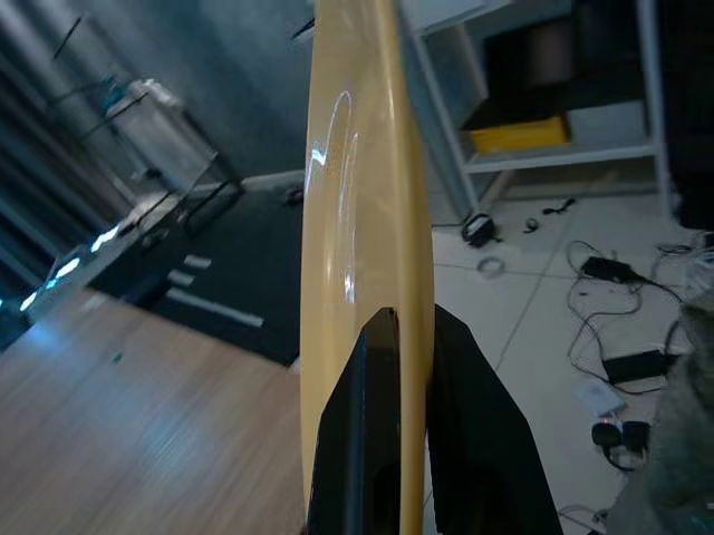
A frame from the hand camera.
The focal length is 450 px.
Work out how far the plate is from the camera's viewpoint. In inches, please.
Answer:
Around 7.1 inches
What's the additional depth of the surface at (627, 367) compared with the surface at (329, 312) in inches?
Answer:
Around 29.7 inches
